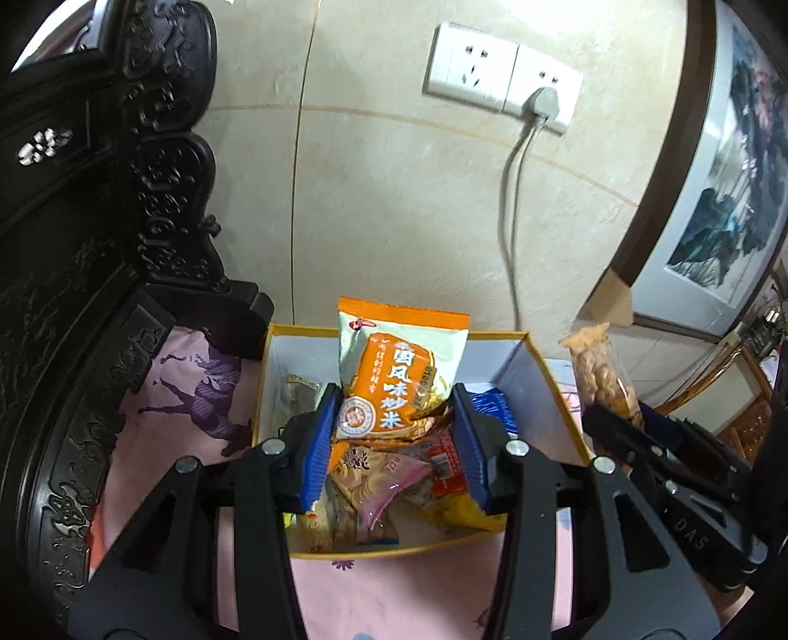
Looking from the camera, where would a wedge on the nut packet at [600, 374] stop it from drifting sideways into the orange rice snack packet at [400, 356], left or right? Left
If the orange rice snack packet at [400, 356] stays put and the nut packet at [600, 374] is nudged so they separate, which way is the nut packet at [600, 374] nudged, right or left, as the camera sees it? Right
